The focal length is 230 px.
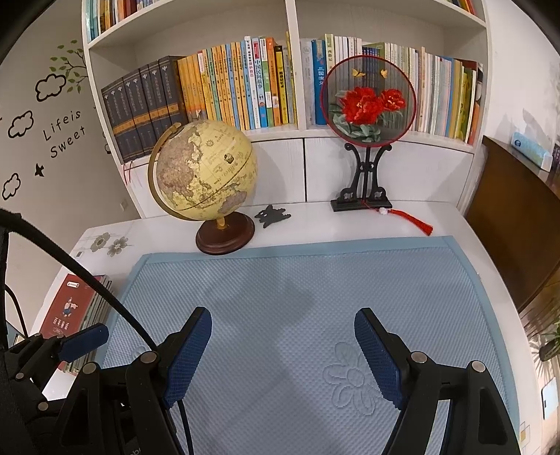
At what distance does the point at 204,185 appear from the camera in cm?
33.9

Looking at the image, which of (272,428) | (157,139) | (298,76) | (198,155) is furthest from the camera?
(157,139)

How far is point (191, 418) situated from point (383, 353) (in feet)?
0.993

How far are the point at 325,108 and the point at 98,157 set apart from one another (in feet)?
6.618

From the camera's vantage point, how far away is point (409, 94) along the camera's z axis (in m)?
0.367

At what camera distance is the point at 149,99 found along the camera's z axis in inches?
16.41

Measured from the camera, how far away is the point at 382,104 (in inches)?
15.36

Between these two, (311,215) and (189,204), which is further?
(311,215)

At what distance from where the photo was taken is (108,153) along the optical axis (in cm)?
158.8

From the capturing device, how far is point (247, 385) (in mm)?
256

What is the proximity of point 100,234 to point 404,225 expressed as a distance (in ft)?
3.046

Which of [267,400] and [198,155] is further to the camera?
[198,155]

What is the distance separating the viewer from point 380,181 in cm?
53.9

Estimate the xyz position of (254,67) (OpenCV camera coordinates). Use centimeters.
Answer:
(-5.7, -36.2, 41.4)

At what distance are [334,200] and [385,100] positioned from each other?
0.283m

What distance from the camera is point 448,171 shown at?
49.8 centimetres

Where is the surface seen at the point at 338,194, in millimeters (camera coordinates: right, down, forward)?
(150, -87, 567)

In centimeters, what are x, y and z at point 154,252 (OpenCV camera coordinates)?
(-30.9, 5.4, 49.8)

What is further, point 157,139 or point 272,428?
point 157,139

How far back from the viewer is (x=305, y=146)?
19.02 inches

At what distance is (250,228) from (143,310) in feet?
0.956

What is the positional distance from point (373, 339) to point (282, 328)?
0.258 m

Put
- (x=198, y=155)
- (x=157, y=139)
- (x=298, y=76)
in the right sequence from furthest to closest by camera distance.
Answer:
(x=157, y=139)
(x=298, y=76)
(x=198, y=155)
